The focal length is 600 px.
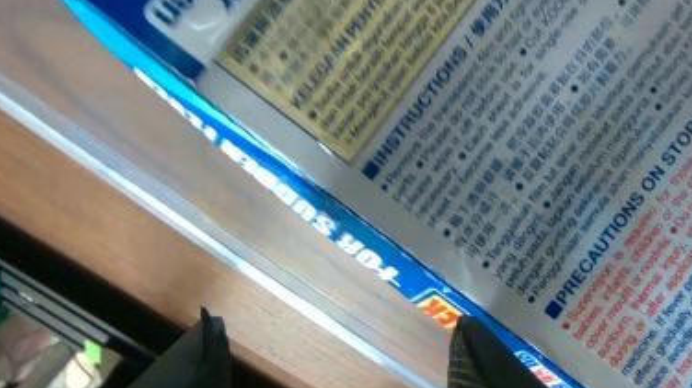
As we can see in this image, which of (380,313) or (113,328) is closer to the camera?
(380,313)

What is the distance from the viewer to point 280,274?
11.29 inches

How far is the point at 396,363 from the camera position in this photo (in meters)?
0.296

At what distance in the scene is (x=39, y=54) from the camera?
9.95 inches

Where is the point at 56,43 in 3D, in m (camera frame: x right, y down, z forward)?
(-0.122, -0.063, 0.244)

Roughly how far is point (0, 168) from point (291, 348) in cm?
18.9

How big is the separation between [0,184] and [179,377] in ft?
1.052

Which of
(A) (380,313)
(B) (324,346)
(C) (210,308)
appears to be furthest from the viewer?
(C) (210,308)

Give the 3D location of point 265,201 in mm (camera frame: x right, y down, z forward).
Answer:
(-34, 3, 256)

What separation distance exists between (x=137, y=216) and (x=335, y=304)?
111 millimetres

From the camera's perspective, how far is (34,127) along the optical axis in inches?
11.43

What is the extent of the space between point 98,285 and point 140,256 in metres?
0.058

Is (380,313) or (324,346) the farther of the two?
(324,346)

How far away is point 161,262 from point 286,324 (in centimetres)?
7.6

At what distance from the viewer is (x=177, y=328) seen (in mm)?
364

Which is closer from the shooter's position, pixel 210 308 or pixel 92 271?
pixel 210 308

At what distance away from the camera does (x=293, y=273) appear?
0.927 ft

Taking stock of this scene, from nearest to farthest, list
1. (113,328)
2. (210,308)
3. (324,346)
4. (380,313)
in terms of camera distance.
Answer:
(380,313)
(324,346)
(210,308)
(113,328)

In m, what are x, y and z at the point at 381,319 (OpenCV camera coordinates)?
(0.016, 0.056, 0.278)

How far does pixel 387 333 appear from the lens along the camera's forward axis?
0.284 m

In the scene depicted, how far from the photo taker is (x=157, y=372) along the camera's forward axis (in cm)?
7.4

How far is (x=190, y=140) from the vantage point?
0.251 m

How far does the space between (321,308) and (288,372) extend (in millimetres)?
72
